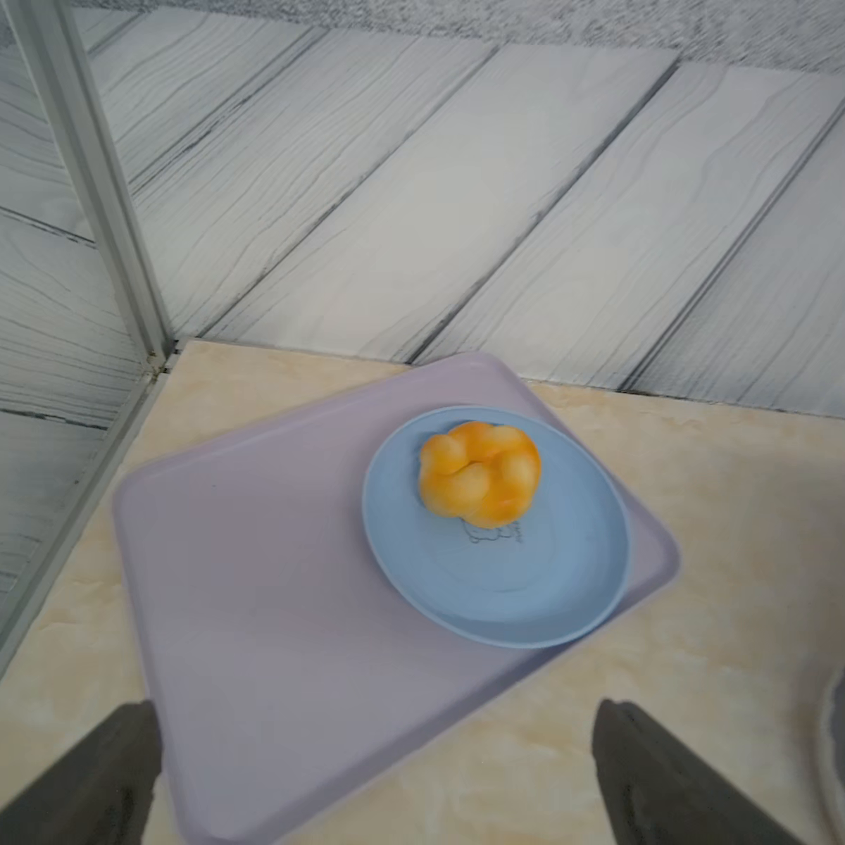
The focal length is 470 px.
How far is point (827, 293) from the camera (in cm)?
40.2
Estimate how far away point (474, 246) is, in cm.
40.2
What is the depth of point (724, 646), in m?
0.314
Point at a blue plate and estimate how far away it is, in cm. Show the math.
Location: (522, 585)
Endpoints: (362, 507), (629, 545)
Apparent size = √((629 − 362)² + (545 − 507)²) = 270 px
Actual size ≈ 19.0 cm
Distance from the camera = focal length × actual size ÷ apparent size = 470 × 19.0 ÷ 270 = 33.1 cm
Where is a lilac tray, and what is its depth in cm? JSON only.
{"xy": [301, 679], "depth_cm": 29.1}
